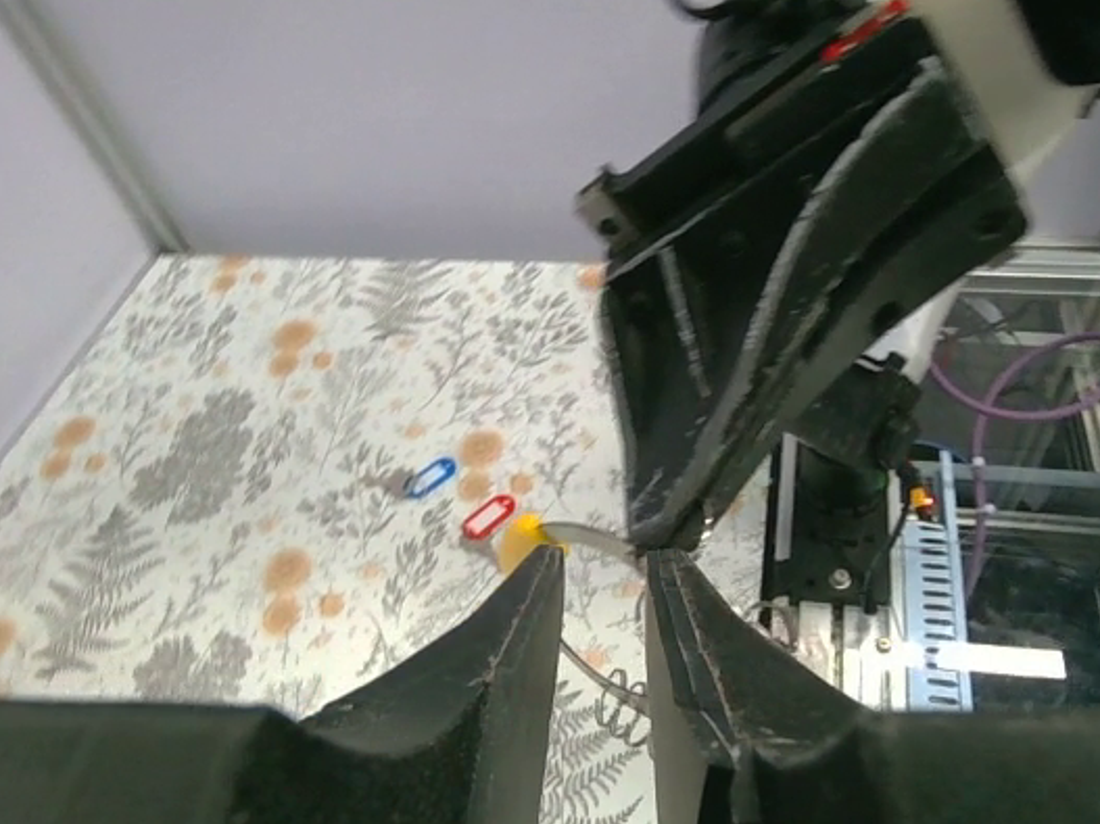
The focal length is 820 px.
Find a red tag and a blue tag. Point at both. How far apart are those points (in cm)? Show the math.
Red tag: at (487, 514), depth: about 64.9 cm
Blue tag: at (431, 478), depth: about 67.8 cm
Gap in the image plane: about 5.9 cm
Depth gap = 67.8 - 64.9 = 2.9 cm
Total distance = sqrt(gap in the image plane^2 + depth gap^2) = sqrt(5.9^2 + 2.9^2) = 6.6 cm
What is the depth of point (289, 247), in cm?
94.1
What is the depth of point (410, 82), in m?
0.759
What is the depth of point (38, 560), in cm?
67.5
